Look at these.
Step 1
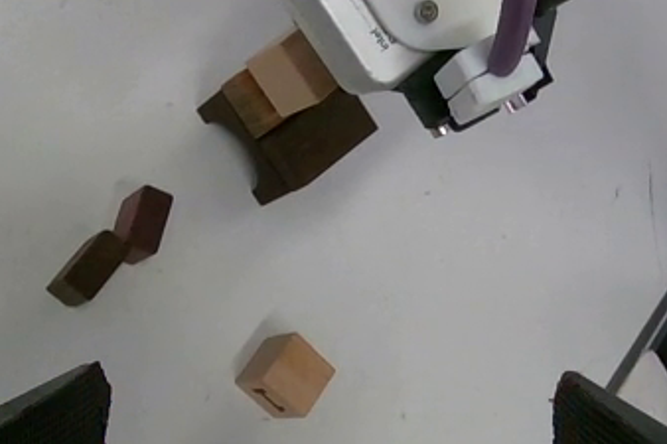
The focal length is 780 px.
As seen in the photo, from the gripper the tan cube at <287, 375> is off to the left.
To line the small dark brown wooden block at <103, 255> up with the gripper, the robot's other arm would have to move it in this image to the right.
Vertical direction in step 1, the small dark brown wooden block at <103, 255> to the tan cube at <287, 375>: down.
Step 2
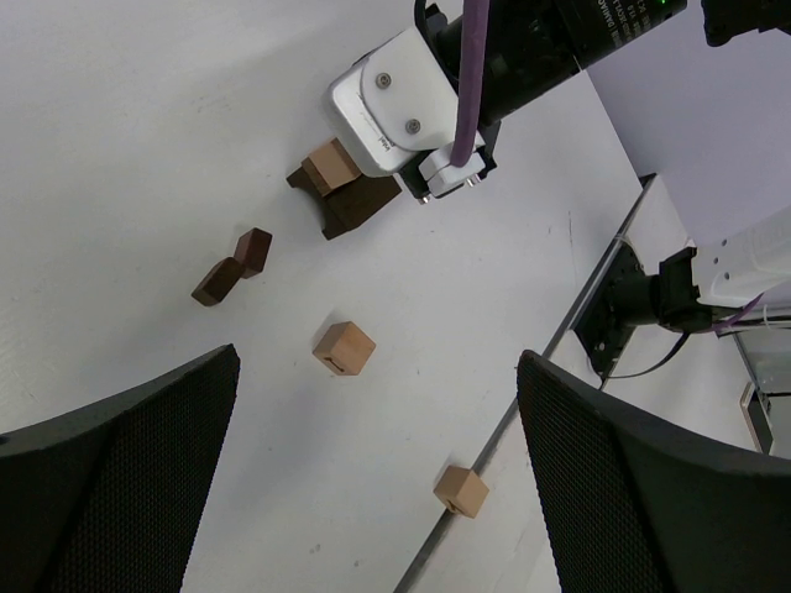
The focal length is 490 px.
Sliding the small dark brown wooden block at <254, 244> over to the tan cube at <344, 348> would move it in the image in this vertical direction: down.
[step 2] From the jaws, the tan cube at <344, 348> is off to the left as seen in the photo.
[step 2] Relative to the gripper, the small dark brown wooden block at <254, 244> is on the left.
